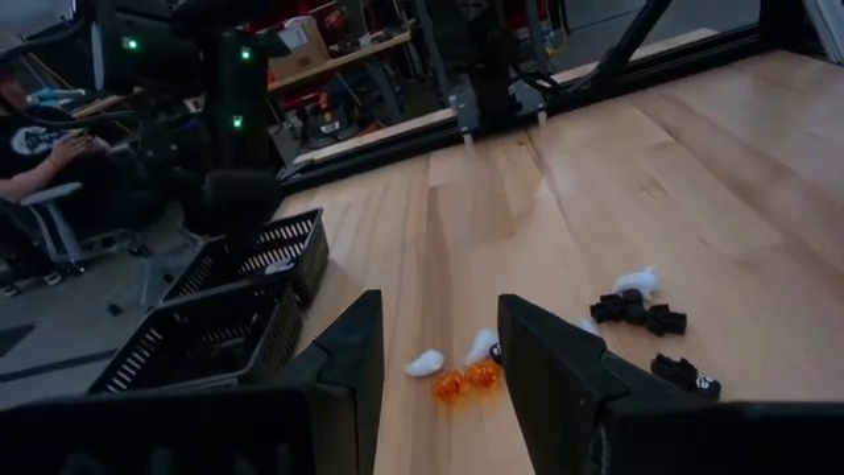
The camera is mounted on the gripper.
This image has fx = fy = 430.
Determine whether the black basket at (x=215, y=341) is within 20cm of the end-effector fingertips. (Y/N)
N.

